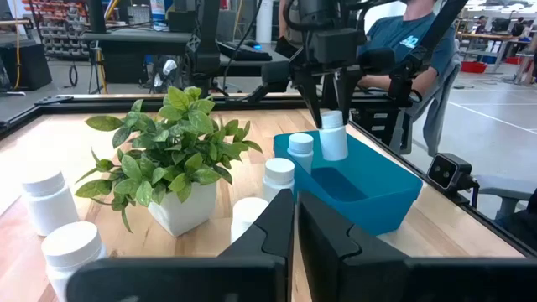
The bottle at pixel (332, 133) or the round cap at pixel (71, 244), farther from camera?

The bottle

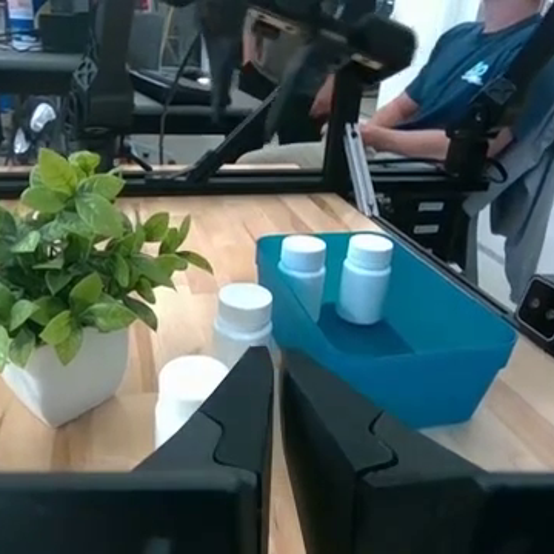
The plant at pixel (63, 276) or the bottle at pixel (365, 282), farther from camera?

The bottle

